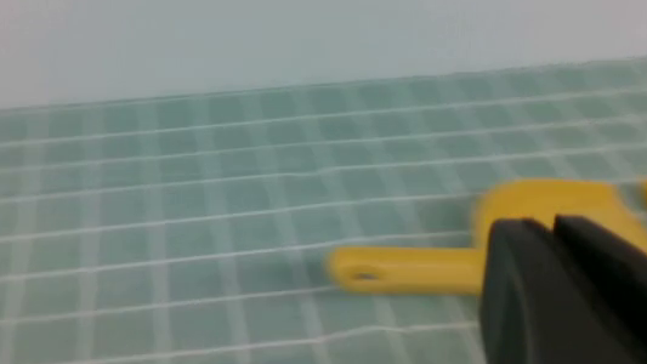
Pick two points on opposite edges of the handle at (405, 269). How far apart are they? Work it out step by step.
Actual span ≈ 2.9 cm
Opposite edges: (405, 292), (406, 248)
Span in pixels = sqrt((406 - 405)^2 + (292 - 248)^2) = 44 px
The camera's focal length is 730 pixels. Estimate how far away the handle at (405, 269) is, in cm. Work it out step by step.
Distance = focal length * actual span / span in pixels = 730 * 2.9 / 44 = 48.1 cm
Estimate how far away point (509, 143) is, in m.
0.709
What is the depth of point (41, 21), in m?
0.677
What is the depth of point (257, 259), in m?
0.570
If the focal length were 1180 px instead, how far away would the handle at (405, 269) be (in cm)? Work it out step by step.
Distance = focal length * actual span / span in pixels = 1180 * 2.9 / 44 = 77.8 cm
